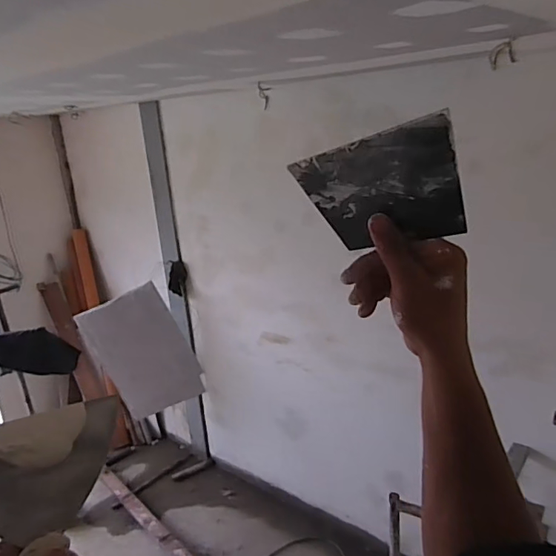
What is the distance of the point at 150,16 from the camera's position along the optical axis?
1599mm

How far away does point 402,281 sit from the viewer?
15.64 inches

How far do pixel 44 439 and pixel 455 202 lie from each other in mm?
370

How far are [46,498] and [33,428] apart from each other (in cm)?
5.4

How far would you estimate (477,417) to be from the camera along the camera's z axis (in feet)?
1.294

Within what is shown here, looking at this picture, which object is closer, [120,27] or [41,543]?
[41,543]

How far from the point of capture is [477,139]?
1.941 meters

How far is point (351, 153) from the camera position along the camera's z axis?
387mm

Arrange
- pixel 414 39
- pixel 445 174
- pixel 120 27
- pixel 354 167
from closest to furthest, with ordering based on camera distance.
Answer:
pixel 445 174 < pixel 354 167 < pixel 414 39 < pixel 120 27

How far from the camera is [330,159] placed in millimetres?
400

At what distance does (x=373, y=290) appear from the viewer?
43.6 cm

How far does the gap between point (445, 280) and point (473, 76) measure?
1.629m

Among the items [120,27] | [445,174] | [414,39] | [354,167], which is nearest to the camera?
[445,174]

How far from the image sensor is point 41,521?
14.45 inches

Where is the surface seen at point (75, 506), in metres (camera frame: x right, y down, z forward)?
(-0.161, 0.181, 0.380)

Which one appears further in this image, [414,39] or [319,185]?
[414,39]

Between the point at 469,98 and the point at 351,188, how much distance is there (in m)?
1.648

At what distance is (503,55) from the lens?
154.0cm

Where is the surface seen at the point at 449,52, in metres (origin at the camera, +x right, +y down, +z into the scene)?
(0.594, -0.782, 1.661)

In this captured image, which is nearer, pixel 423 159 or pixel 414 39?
pixel 423 159

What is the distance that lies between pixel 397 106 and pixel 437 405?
1.917m

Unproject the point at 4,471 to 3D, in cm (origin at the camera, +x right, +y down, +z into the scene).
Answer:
(-21.0, 14.9, 36.8)
